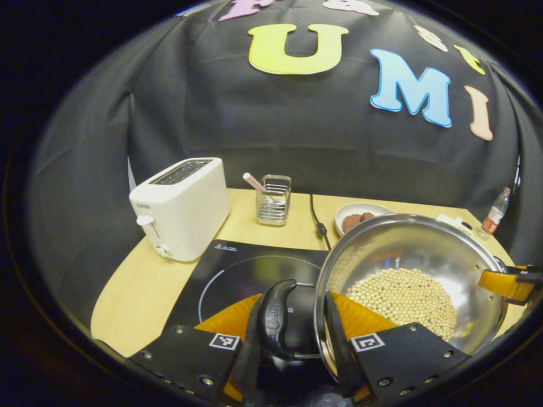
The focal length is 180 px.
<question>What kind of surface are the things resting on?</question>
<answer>They are on a light wood-coloured table with a black cloth hanging behind it.</answer>
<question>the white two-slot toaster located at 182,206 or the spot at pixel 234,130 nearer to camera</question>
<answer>white two-slot toaster located at 182,206</answer>
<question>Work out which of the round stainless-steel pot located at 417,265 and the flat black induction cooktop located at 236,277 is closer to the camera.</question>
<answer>round stainless-steel pot</answer>
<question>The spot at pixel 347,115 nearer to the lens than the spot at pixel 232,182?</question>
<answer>yes</answer>
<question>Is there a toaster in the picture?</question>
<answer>Yes, there is.</answer>
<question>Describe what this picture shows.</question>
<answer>A gripper holds a shiny metal pan containing small pale round beads or beans, over a table with a white toaster, a black cooktop and a few other items, in front of a black cloth with colourful letters.</answer>
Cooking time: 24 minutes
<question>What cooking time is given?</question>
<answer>24 minutes</answer>
